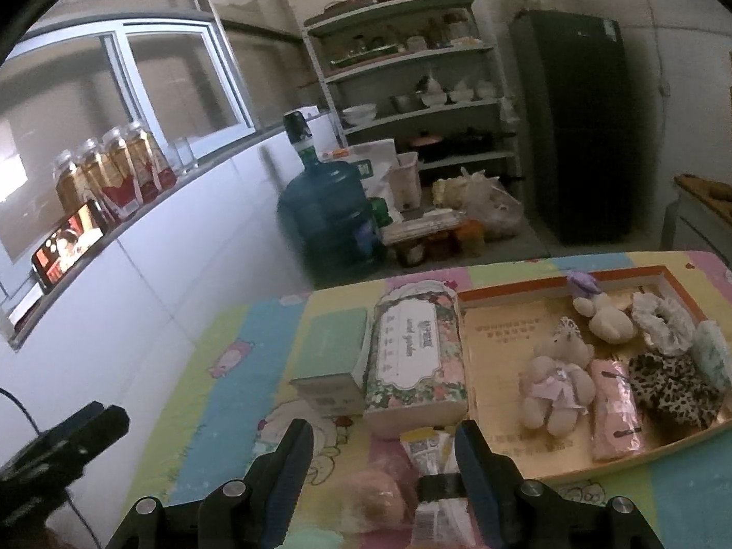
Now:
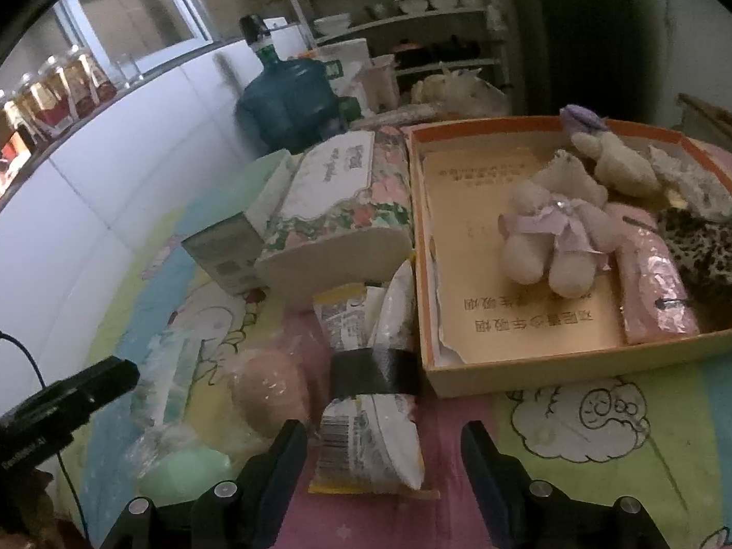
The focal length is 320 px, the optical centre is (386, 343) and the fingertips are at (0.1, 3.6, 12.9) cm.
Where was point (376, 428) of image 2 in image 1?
[451, 516]
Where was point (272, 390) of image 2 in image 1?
[385, 498]
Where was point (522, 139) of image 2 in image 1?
[537, 295]
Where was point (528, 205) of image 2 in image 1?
[539, 375]
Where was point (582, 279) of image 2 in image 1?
[567, 425]
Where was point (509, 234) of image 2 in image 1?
[525, 395]
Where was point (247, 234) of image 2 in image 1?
[349, 384]
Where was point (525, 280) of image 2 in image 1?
[533, 426]
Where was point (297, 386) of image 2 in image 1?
[399, 494]
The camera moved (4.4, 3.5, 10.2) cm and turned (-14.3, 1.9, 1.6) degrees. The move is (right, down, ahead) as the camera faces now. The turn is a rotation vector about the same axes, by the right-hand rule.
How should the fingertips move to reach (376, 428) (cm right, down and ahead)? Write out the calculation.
In image 1: (451, 516)
Lens distortion: too large to triangulate
Estimated depth ~ 11.6 cm
Right of the camera = (x - centre x) * depth / focal length = (376 - 386) * 11.6 / 320 = -0.4 cm
Down from the camera = (y - centre y) * depth / focal length = (428 - 343) * 11.6 / 320 = 3.1 cm
From the fingertips = (right, down, depth) - fingertips = (-0.4, 3.1, 11.6) - (0.1, 3.6, 12.9) = (-0.5, -0.5, -1.3) cm
Between the fingers? yes
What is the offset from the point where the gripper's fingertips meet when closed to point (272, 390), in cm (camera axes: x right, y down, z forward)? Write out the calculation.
In image 1: (385, 498)
Lens distortion: small
Corrected for the turn = (385, 498) rotated by (14.3, -1.9, -1.6) degrees = (378, 409)
Parallax in x = 378 - 272 = 106 px
Pixels from centre = 378 - 386 = -8 px
Depth = (focal length * move right - pixels from centre * move ahead) / parallax = (320 * 4.4 - (-8) * 10.2) / 106 = (1408 - (-81.6)) / 106 = 1489.6 / 106 = 14.1 cm
Right of the camera ~ -5.3 cm
Down from the camera ~ 2.2 cm
From the fingertips = (right, down, depth) - fingertips = (-5.3, 2.2, 14.1) - (0.1, 3.6, 12.9) = (-5.4, -1.4, 1.2) cm
Between the fingers? no
